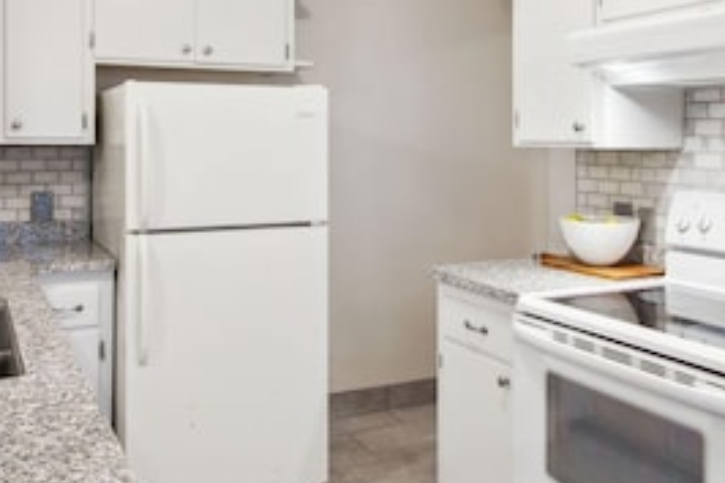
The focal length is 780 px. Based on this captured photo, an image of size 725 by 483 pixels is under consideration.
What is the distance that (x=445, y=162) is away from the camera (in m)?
4.09

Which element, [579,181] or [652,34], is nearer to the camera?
[652,34]

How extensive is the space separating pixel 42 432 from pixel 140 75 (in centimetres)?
231

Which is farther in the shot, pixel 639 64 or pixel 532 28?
pixel 532 28

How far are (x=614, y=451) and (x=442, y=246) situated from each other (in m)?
2.25

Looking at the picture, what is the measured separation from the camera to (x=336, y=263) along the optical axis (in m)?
3.85

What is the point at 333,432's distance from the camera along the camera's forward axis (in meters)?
3.78

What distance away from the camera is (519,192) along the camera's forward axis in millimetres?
4322

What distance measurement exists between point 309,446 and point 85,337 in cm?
91

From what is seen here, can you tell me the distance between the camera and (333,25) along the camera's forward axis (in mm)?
3698

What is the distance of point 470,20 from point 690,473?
9.37 ft

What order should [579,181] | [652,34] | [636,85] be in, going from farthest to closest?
[579,181], [636,85], [652,34]

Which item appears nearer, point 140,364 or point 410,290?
point 140,364

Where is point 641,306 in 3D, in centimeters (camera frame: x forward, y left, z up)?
(215, -74, -16)

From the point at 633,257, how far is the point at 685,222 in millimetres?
397

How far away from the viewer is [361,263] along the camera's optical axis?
392 cm

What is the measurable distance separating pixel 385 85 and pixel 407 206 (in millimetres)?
621

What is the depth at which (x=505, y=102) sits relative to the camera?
422 centimetres

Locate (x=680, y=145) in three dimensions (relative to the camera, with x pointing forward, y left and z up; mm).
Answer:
(2576, -1034, 324)

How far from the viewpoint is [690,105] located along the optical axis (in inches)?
100

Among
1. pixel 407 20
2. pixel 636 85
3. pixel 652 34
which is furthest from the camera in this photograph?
pixel 407 20

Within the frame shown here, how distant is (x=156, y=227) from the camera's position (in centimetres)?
267

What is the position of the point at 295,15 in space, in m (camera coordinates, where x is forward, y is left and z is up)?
(3.52, 0.31, 1.06)
